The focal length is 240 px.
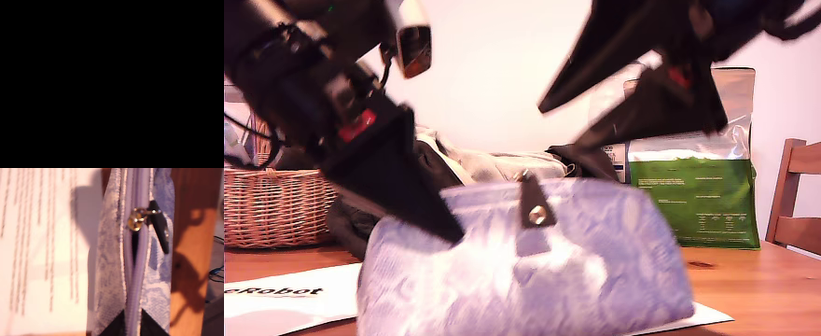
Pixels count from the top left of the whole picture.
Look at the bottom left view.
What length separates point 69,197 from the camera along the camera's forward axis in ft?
0.81

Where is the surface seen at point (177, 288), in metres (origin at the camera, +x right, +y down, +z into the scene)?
(0.063, 0.036, 0.227)

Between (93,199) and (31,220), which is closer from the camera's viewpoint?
(31,220)

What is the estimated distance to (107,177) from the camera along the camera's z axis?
0.877 feet

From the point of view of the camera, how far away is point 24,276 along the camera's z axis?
0.20 meters

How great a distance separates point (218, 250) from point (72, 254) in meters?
0.99

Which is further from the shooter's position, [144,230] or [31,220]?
[31,220]

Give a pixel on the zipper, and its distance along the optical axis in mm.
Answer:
[137,267], 109 mm

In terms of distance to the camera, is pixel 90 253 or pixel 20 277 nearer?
pixel 20 277

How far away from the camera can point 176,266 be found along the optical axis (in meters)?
0.24

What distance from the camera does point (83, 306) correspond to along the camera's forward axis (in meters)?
0.20

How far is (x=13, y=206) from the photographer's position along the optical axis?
0.23 metres

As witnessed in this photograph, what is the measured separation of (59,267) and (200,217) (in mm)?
169

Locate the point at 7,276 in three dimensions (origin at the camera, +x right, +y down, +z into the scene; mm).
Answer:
(-85, 20, 201)

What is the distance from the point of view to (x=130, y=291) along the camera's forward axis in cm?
10.6

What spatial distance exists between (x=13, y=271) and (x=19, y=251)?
1.8 centimetres

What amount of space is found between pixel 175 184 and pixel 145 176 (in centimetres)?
17.6

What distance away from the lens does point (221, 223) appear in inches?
44.25
